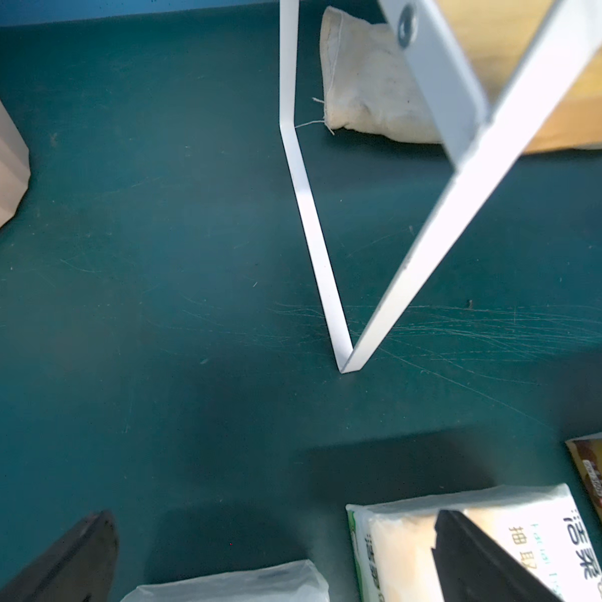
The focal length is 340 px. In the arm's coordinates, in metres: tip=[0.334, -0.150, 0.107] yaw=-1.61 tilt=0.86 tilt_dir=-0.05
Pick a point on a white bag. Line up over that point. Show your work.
White bag: pixel (292, 582)
Spot straight below the gripper: (275, 485)
Error right in the picture ≈ 0.007 m
Error up in the picture ≈ -0.035 m
Picture right, in the arm's axes = (cos(yaw), sin(yaw)) = (cos(-1.61), sin(-1.61)) = (-0.039, -0.999)
Picture up, in the arm's axes = (-sin(yaw), cos(yaw)) = (0.999, -0.039)
Move = error right × picture right + error up × picture up = 0.007 × (-0.039, -0.999) + (-0.035) × (0.999, -0.039) = (-0.035, -0.006) m
Target = tip + move = (0.334, -0.150) + (-0.035, -0.006) = (0.299, -0.156) m
Distance to move = √((-0.035)² + (-0.006)²) = 0.036 m
Already lined up (within 0.02 m)? 0.036 ≥ 0.02, so no
